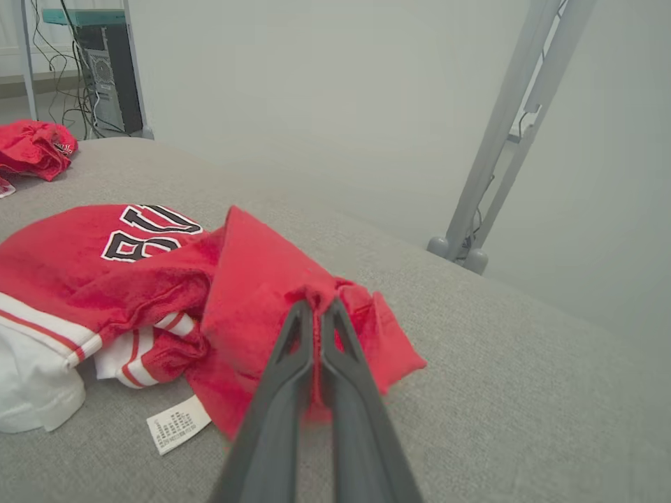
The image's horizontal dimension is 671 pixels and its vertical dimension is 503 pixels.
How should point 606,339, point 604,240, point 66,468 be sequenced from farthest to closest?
point 604,240, point 606,339, point 66,468

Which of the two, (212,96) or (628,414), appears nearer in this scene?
(628,414)

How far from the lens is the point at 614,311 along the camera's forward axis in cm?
59.7

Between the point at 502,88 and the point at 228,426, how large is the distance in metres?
0.606

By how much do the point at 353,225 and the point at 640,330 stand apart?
53.4cm

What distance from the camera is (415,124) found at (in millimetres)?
650

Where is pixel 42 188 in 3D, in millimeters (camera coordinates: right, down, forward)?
(-347, -76, 386)

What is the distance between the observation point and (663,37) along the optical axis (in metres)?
0.450

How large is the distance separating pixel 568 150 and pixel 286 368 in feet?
2.055

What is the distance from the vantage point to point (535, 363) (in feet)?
0.907

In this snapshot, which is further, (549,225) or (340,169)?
(340,169)

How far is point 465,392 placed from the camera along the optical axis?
0.236 m

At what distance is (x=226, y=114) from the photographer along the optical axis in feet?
2.883

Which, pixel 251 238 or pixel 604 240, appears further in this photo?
pixel 604 240

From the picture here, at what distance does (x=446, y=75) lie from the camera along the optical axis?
596mm

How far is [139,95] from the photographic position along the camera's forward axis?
1015mm

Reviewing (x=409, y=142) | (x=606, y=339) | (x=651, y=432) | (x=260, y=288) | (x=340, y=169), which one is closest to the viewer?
(x=260, y=288)

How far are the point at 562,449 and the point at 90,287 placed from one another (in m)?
0.306

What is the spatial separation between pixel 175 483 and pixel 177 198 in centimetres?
32.8

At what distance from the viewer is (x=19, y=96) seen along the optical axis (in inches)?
68.41

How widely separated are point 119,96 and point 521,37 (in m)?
1.585

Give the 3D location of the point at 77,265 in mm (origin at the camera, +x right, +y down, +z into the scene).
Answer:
(-161, 9, 203)

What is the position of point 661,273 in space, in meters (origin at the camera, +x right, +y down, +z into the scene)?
(0.495, 0.034, 0.541)
